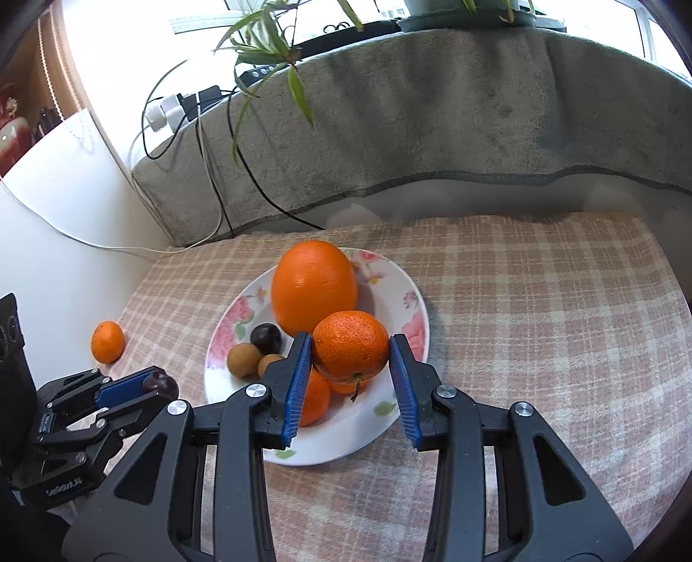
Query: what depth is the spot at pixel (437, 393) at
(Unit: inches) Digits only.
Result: 3.0
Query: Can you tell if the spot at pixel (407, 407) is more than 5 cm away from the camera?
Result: Yes
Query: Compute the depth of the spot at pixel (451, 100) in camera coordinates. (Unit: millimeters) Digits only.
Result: 186
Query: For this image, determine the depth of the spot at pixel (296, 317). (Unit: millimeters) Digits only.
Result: 176
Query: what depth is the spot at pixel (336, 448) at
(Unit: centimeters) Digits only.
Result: 12.3
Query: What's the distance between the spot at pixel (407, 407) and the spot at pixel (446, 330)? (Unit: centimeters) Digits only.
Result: 11.8
